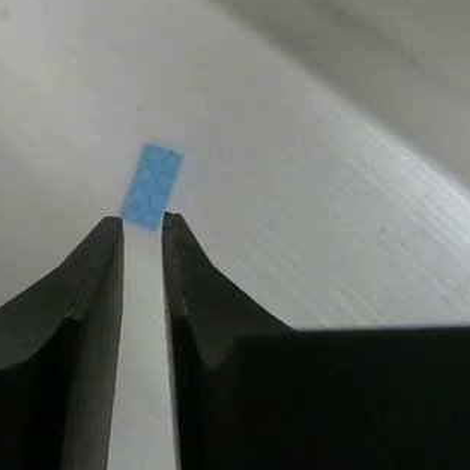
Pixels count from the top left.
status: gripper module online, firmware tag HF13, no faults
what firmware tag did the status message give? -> HF13
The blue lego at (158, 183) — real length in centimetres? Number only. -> 3.2
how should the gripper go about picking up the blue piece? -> grip it gently by its long sides
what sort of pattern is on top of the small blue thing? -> it has rows of round bumps on it.
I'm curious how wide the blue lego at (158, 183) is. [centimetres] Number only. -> 1.6
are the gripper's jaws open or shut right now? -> the jaws are slightly open, with a narrow gap between the tips.
